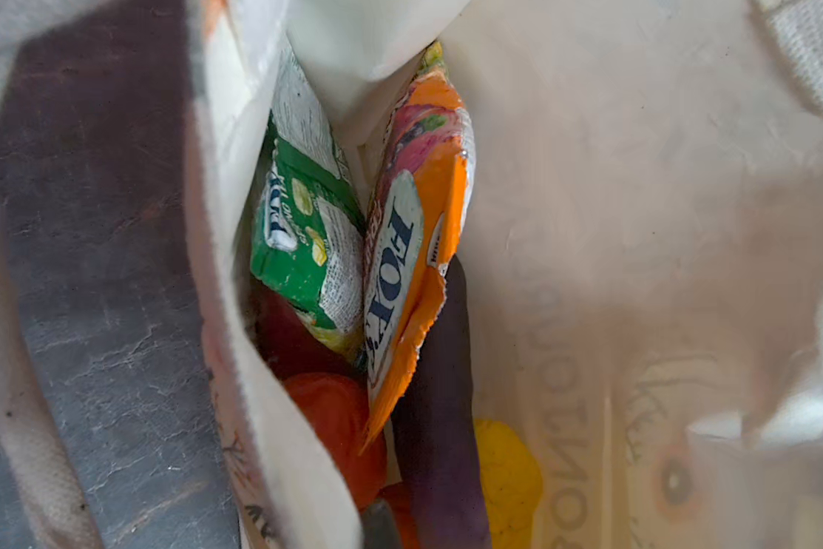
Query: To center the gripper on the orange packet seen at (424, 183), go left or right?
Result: Right
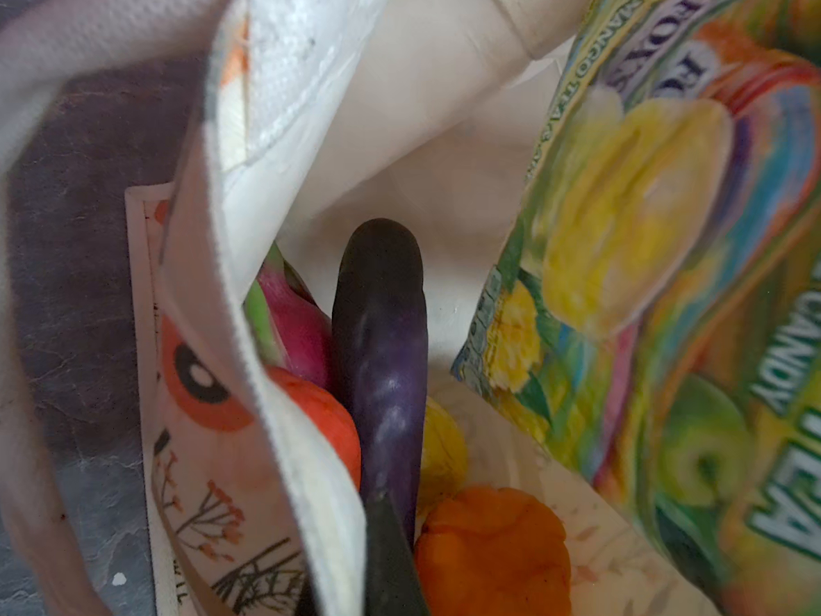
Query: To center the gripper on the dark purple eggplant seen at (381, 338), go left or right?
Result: Right
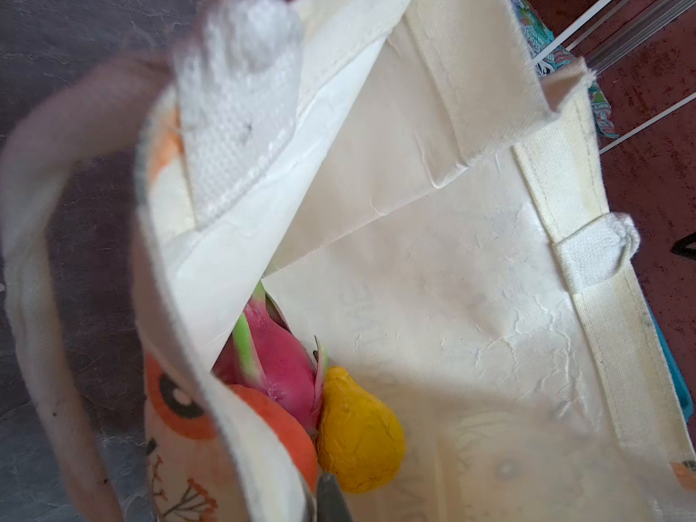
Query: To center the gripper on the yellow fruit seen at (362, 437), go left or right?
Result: Right
